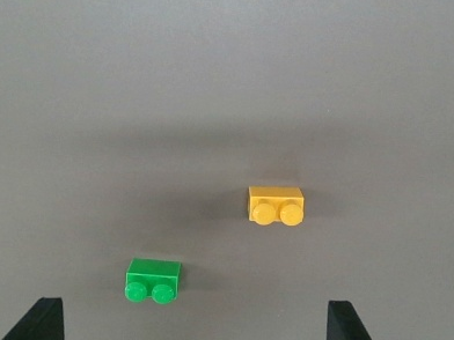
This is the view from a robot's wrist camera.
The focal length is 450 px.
In the camera image, which side of the yellow block at [277, 204] is the hand on: right or left?
Left.
If the gripper heads right from where it is now, is it moving away from the green two-stud brick at [154, 281]?
Yes.
For reaching the yellow block at [277, 204], does the green two-stud brick at [154, 281] go up or down in the picture?
Up.
Would the fingertips end up short of the yellow block at [277, 204] if the gripper moved forward exactly 200 mm?
Yes.
